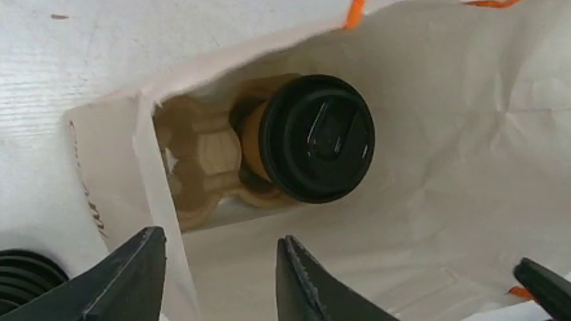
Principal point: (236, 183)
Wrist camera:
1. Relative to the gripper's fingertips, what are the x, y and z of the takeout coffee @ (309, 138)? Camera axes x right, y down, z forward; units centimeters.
(5.4, -4.7, 19.1)
